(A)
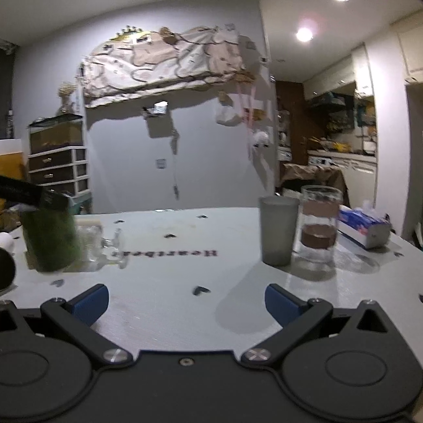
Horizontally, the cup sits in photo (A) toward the right.
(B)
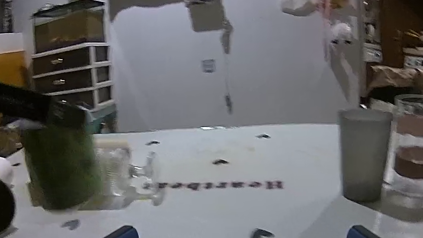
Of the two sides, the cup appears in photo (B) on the right.
